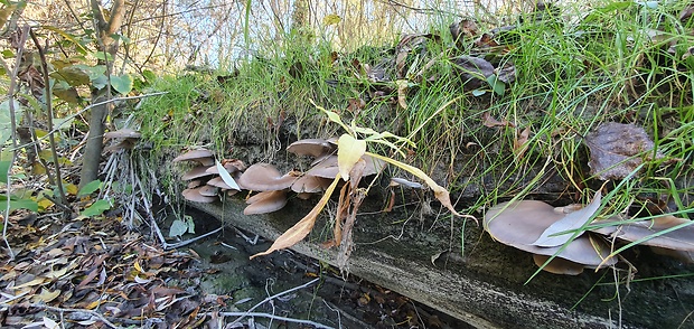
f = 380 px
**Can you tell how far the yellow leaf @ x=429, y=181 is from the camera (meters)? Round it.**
roughly 0.34 m

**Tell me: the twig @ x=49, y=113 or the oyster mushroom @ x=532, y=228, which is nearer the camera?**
the oyster mushroom

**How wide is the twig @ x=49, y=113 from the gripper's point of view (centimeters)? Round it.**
roughly 1 cm

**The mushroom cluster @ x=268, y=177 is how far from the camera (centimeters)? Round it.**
roughly 58 cm

